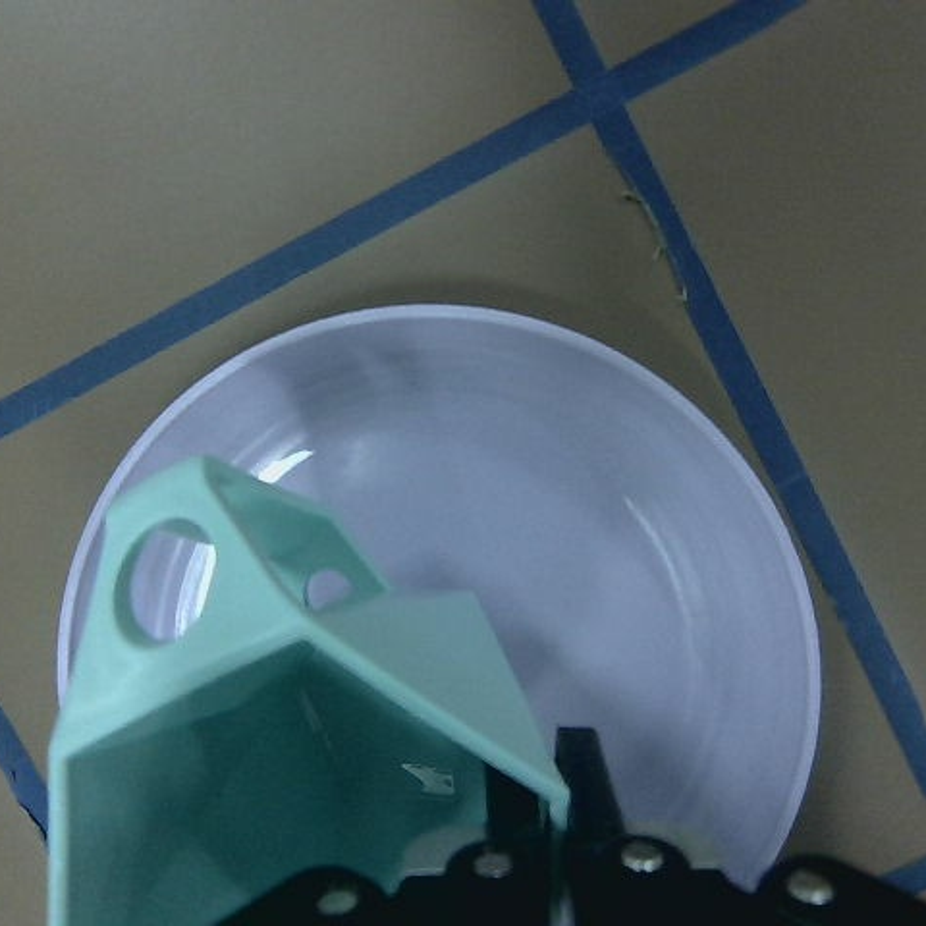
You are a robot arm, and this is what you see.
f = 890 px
Do the fingers need to come up or go down in the wrist cam's view to aim at the plate located at column 494, row 454? Answer: up
How far forward until the jaws are level with the plate located at column 494, row 454 in cm? Digits only. Answer: 9.3
How much lateral travel brings the tool tip in line with the plate located at column 494, row 454 in cm? Digits only. Positive means right. Answer: -0.7
